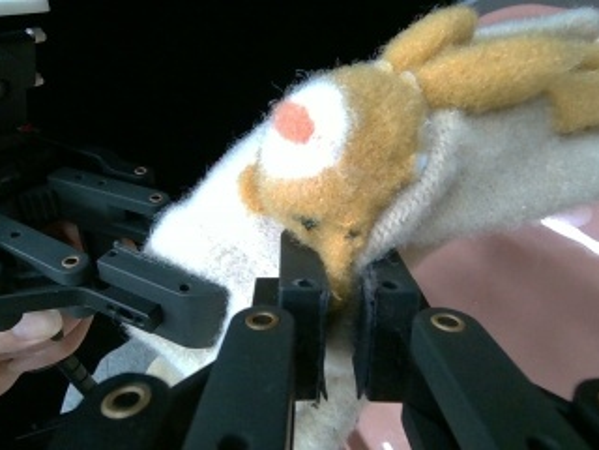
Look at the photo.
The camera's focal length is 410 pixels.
<question>Would you say the point at (313, 237) is behind the point at (474, 278), depth-wise, from the camera's view?</question>
<answer>no</answer>
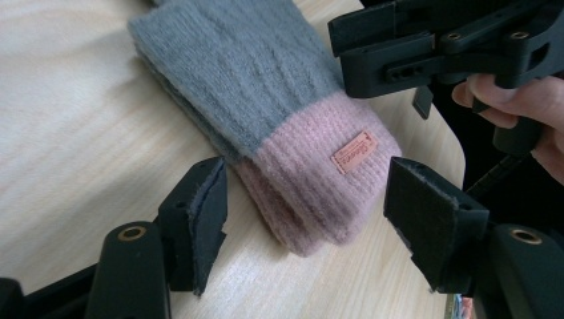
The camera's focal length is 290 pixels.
<question>Would you say the point at (347, 113) is behind the point at (414, 172), depth-wise, from the camera's view?</question>
<answer>yes</answer>
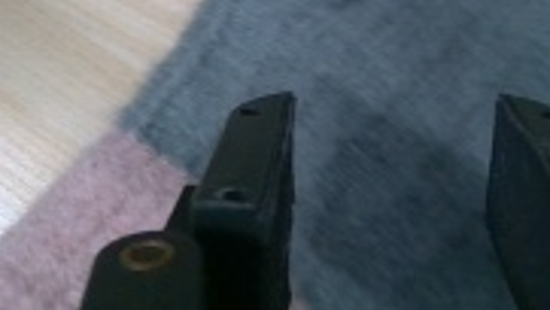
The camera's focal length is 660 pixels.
<question>Would you say the point at (332, 253) is behind the point at (493, 192), depth-wise, from the camera's view?</question>
<answer>yes</answer>
